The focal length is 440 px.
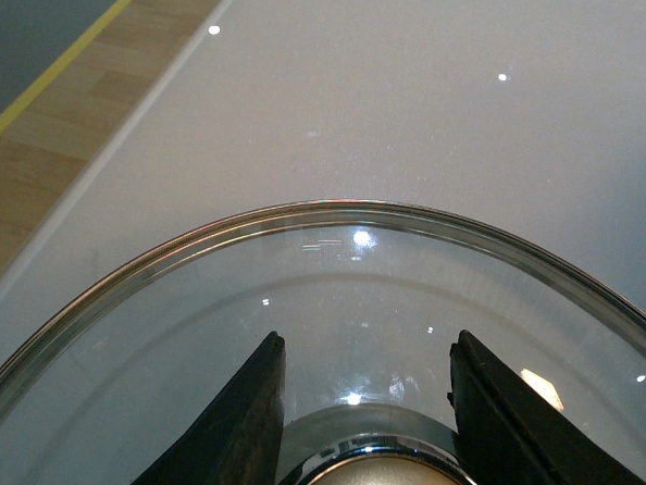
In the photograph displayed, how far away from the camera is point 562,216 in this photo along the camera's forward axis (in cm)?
20.3

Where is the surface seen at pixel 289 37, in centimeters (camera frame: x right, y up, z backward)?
(-2.1, 13.2, -28.3)

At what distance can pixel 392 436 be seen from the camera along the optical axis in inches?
3.25

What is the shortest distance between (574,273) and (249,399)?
0.128 meters

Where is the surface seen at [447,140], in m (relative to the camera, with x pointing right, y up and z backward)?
(0.066, 0.054, -0.232)

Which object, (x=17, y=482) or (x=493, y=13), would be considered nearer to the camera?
(x=17, y=482)

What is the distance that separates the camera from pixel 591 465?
60mm

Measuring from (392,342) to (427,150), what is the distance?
0.108 m

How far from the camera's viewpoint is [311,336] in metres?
0.174

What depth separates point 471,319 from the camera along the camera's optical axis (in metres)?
0.166

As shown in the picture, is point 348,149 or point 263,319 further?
point 348,149

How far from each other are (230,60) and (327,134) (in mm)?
89

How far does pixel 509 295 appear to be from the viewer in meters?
0.165

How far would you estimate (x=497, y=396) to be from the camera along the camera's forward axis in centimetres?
7.4

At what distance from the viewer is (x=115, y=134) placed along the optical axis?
0.238 meters

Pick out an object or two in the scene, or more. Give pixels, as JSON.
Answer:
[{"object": "glass lid", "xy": [339, 302]}]

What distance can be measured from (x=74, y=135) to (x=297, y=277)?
145.0 centimetres

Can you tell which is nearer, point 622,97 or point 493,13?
point 622,97
